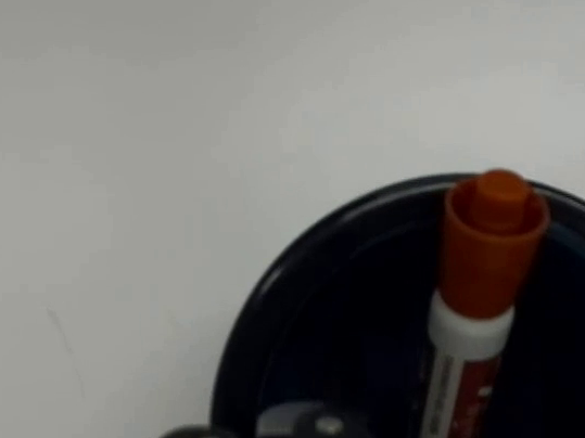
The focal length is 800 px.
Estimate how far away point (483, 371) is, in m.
0.16
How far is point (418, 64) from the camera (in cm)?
24.8
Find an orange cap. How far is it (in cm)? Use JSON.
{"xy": [495, 209], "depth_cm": 13.3}
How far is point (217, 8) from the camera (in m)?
0.24
